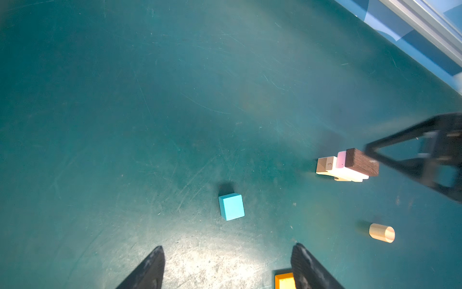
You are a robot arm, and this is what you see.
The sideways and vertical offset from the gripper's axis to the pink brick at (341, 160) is 0.197 metres right and 0.037 metres down.
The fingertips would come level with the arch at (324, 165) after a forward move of 0.203 metres.
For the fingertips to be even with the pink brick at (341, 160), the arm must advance 0.181 metres.
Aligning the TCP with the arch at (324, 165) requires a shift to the right.
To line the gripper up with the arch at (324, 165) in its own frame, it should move 0.186 metres right and 0.058 metres down.
